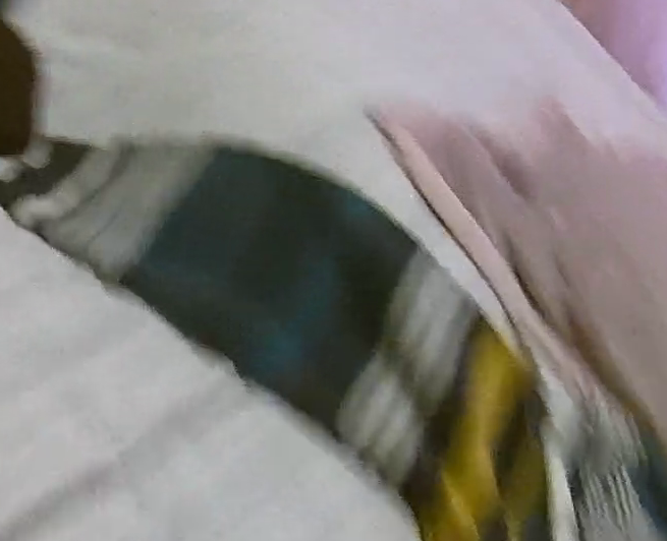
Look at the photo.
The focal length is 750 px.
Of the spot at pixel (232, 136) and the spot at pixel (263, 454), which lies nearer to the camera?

The spot at pixel (263, 454).

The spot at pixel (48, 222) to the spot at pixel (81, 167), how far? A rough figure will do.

About 66 mm.

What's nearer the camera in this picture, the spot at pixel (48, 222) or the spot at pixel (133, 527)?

The spot at pixel (133, 527).

